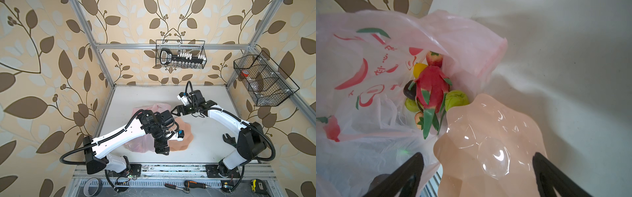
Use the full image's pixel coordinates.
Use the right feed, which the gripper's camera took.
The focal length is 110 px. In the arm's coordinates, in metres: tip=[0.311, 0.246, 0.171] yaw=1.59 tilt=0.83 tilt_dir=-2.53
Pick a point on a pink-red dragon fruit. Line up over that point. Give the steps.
Pink-red dragon fruit: pixel (430, 80)
Going straight down, the gripper lands at: (516, 135)
Offset right in the picture ≈ -0.200 m
Offset up in the picture ≈ 0.130 m
Picture right, in the arm's axes = (cos(yaw), sin(yaw)) = (cos(1.59), sin(1.59)) = (-0.019, 1.000)
Picture up, in the arm's axes = (-sin(yaw), cos(yaw)) = (-1.000, -0.019)
Move = offset right × picture right + offset up × picture up = -0.200 × (-0.019, 1.000) + 0.130 × (-1.000, -0.019) = (-0.126, -0.202) m
Goal = tip + move = (0.311, 0.246) + (-0.126, -0.202) = (0.185, 0.044) m
Distance to move = √((-0.126)² + (-0.202)²) = 0.238 m
Lined up before moving (within 0.02 m)? 0.238 ≥ 0.02, so no
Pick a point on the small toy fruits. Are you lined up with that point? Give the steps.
Small toy fruits: pixel (436, 95)
Going straight down, the gripper lands at: (516, 135)
Offset right in the picture ≈ -0.194 m
Offset up in the picture ≈ 0.093 m
Picture right, in the arm's axes = (cos(yaw), sin(yaw)) = (cos(1.59), sin(1.59)) = (-0.019, 1.000)
Picture up, in the arm's axes = (-sin(yaw), cos(yaw)) = (-1.000, -0.019)
Move = offset right × picture right + offset up × picture up = -0.194 × (-0.019, 1.000) + 0.093 × (-1.000, -0.019) = (-0.089, -0.196) m
Goal = tip + move = (0.311, 0.246) + (-0.089, -0.196) = (0.222, 0.050) m
Distance to move = √((-0.089)² + (-0.196)²) = 0.215 m
Lined up (within 0.02 m)? 0.215 ≥ 0.02, so no
